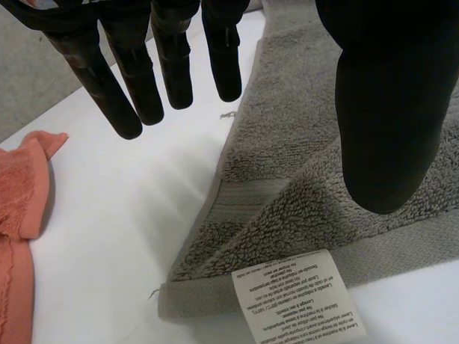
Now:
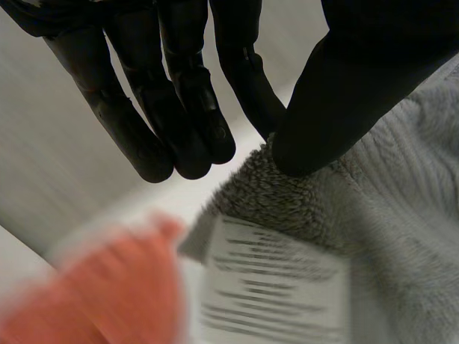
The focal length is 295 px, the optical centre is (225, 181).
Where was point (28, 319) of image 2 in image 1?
out of view
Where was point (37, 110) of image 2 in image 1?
out of view
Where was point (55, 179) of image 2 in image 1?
out of view
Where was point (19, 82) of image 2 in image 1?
out of view
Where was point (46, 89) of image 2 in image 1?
out of view
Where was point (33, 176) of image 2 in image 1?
out of view
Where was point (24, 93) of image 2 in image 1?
out of view
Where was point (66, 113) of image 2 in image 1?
out of view
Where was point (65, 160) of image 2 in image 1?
out of view
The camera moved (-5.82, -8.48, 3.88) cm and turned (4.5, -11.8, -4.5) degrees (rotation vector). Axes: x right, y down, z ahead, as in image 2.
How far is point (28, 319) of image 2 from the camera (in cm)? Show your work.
Same point in image 1: out of view, so can't triangulate
Depth by eye ≈ 29.5 cm
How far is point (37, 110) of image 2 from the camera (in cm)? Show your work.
Same point in image 1: out of view, so can't triangulate
Depth by eye ≈ 49.7 cm
